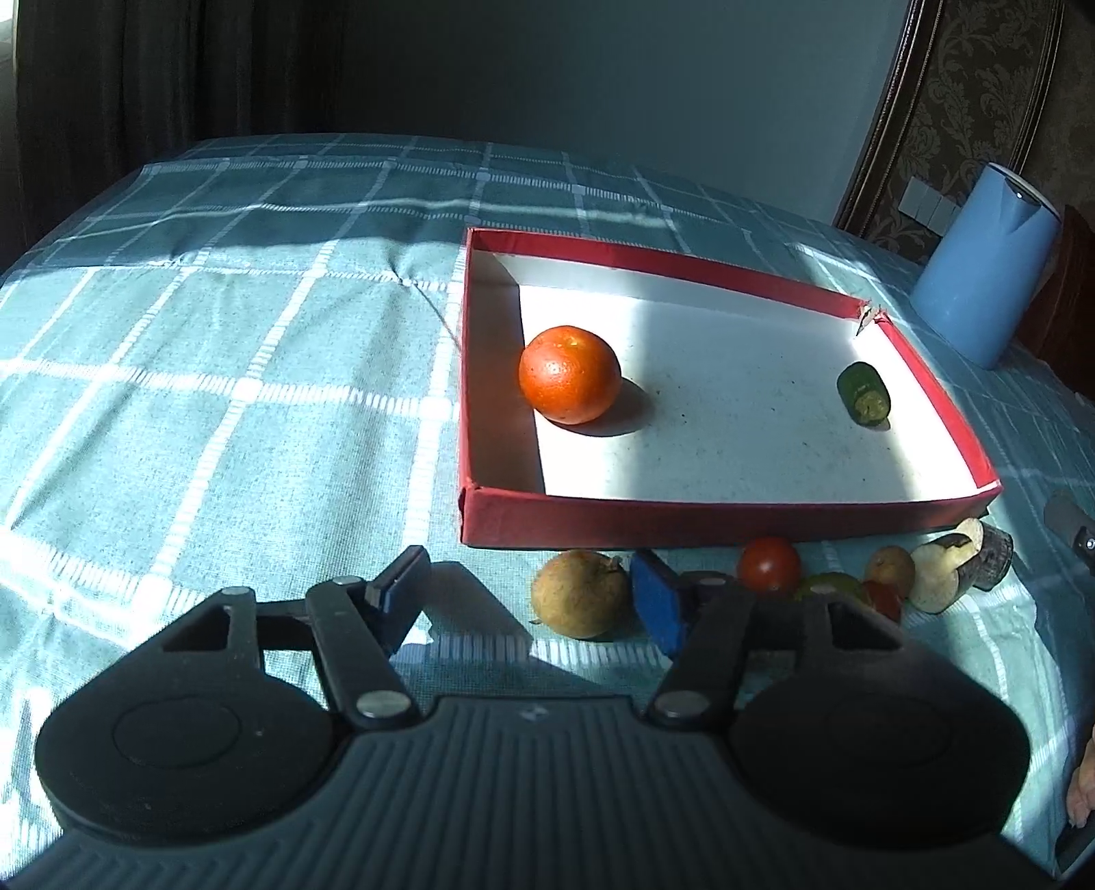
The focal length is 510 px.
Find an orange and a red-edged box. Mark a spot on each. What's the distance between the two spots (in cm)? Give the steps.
Orange: at (568, 372), depth ≈ 20.5 cm
Red-edged box: at (727, 437), depth ≈ 23.7 cm
Offset in the image plane ≈ 8.5 cm
Depth offset = 23.7 − 20.5 = 3.2 cm
Distance = √(offset in the image plane² + depth offset²) = √(8.5² + 3.2²) = 9.1 cm
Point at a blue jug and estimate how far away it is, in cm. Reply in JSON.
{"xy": [963, 304], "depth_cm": 41.5}
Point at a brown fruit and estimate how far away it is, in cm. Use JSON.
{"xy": [580, 591], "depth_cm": 13.9}
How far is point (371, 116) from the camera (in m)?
1.029
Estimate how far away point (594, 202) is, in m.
0.435
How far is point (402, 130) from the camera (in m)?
1.049
